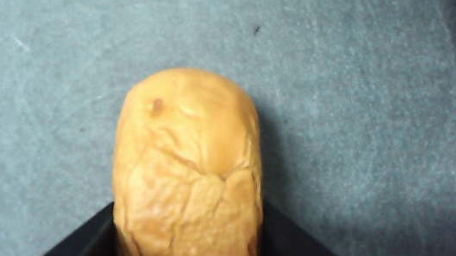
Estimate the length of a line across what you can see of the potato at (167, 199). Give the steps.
Physical size ≈ 4.0 cm
Edges: (114, 199), (261, 199)
Size in the image = 261 - 114 = 147 px
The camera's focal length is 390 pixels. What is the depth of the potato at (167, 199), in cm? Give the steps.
Depth = focal length · physical size / size in the image = 390 · 4.0 / 147 = 10.6 cm
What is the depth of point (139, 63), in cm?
16.3
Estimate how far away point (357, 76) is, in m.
0.155
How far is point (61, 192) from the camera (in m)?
0.158
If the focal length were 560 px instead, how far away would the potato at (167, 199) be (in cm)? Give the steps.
Depth = focal length · physical size / size in the image = 560 · 4.0 / 147 = 15.2 cm
